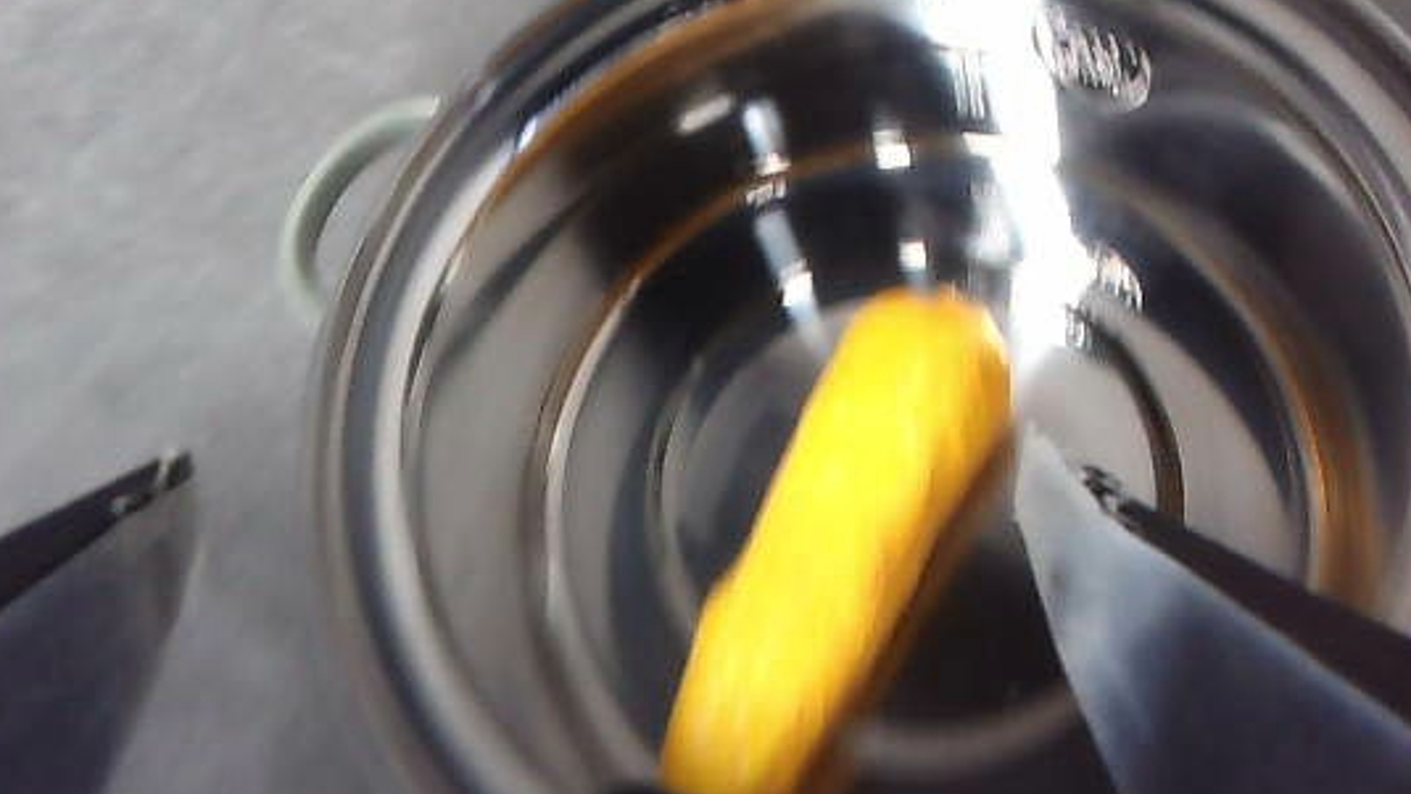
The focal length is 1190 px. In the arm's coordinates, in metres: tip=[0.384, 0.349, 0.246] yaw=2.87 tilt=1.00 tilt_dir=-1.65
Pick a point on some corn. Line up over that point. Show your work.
Corn: at (853, 549)
Spot straight below the gripper: (804, 755)
Offset right in the image ≈ 0.015 m
Offset up in the image ≈ 0.040 m
Image right, in the arm's axes = (cos(yaw), sin(yaw)) = (cos(2.87), sin(2.87)) = (-0.963, 0.268)
Image up, in the arm's axes = (-sin(yaw), cos(yaw)) = (-0.268, -0.963)
Move = offset right × image right + offset up × image up = 0.015 × (-0.963, 0.268) + 0.040 × (-0.268, -0.963) = (-0.025, -0.034) m
Goal = tip + move = (0.384, 0.349) + (-0.025, -0.034) = (0.359, 0.315) m
Length of the move = √((-0.025)² + (-0.034)²) = 0.042 m
Lined up before the move (within 0.02 m)? 0.042 ≥ 0.02, so no
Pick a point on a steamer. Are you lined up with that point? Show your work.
Steamer: at (552, 233)
Spot straight below the gripper: (804, 755)
Offset right in the image ≈ -0.052 m
Offset up in the image ≈ 0.123 m
Image right, in the arm's axes = (cos(yaw), sin(yaw)) = (cos(2.87), sin(2.87)) = (-0.963, 0.268)
Image up, in the arm's axes = (-sin(yaw), cos(yaw)) = (-0.268, -0.963)
Move = offset right × image right + offset up × image up = -0.052 × (-0.963, 0.268) + 0.123 × (-0.268, -0.963) = (0.017, -0.132) m
Goal = tip + move = (0.384, 0.349) + (0.017, -0.132) = (0.401, 0.217) m
Length of the move = √(0.017² + (-0.132)²) = 0.133 m
Lined up (within 0.02 m)? 0.133 ≥ 0.02, so no
